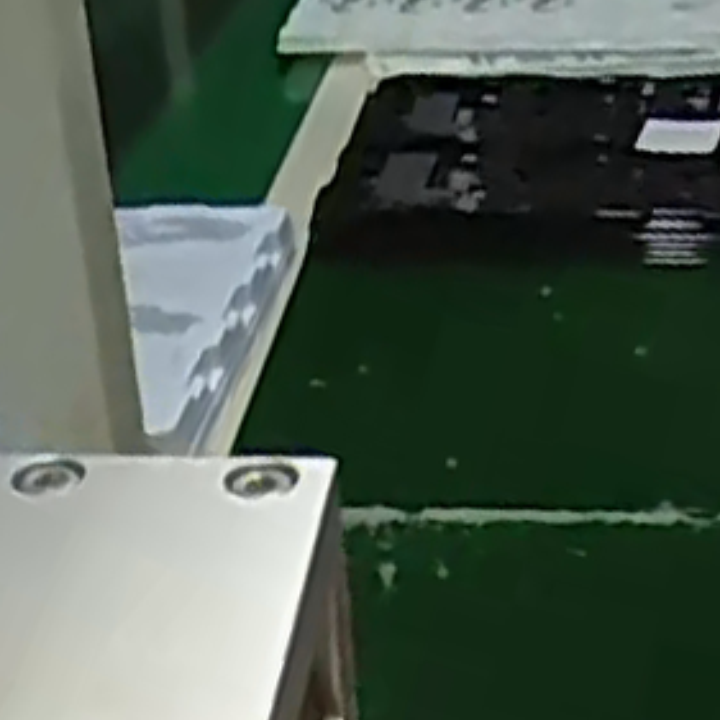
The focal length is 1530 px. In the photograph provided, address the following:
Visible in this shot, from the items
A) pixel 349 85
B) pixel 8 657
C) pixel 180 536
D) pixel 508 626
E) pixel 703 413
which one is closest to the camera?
pixel 8 657

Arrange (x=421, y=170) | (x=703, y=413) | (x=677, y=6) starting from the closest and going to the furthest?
(x=703, y=413), (x=421, y=170), (x=677, y=6)

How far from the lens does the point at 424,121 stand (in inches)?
41.69

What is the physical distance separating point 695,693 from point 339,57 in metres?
0.745

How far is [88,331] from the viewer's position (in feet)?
1.661

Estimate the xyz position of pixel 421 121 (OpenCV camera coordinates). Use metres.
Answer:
(0.042, -0.160, 1.059)

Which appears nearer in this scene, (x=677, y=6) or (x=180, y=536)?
(x=180, y=536)

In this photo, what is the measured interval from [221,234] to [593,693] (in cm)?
36.4

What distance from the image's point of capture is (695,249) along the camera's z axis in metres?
0.873

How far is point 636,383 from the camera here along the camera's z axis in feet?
2.860

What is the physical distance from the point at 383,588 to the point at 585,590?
0.276ft

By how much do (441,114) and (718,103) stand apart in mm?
191

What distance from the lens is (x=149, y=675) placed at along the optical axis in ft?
0.570

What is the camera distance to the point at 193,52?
2.592 metres

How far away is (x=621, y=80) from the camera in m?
1.149

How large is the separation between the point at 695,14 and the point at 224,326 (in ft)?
2.286

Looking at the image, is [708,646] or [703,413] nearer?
[708,646]

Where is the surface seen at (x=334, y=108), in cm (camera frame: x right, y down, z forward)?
(-1.8, -18.4, 116.1)

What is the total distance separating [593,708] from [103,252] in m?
0.272

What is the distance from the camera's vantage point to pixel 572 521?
63.9 cm

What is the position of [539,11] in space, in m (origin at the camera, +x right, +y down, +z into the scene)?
(0.150, -0.288, 1.304)

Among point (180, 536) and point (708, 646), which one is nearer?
point (180, 536)

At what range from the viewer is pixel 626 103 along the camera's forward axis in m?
1.085
